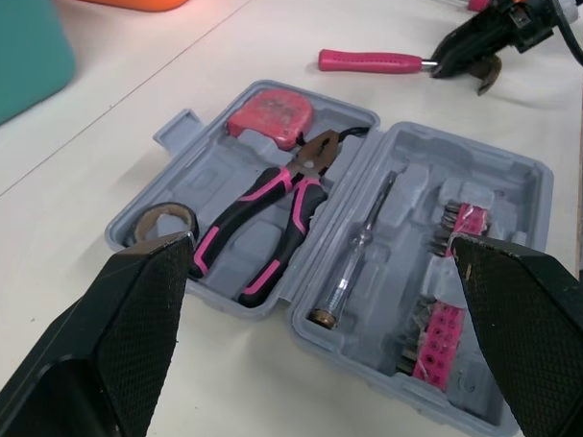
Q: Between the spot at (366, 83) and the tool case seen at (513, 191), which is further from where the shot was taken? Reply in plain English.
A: The spot at (366, 83) is more distant.
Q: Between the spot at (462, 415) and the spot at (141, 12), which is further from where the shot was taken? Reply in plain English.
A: The spot at (141, 12) is more distant.
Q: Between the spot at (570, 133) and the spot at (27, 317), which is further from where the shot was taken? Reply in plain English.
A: The spot at (570, 133) is more distant.
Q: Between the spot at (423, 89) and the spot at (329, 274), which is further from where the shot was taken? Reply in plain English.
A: The spot at (423, 89) is more distant.
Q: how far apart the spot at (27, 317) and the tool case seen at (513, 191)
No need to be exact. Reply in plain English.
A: Around 13 in.
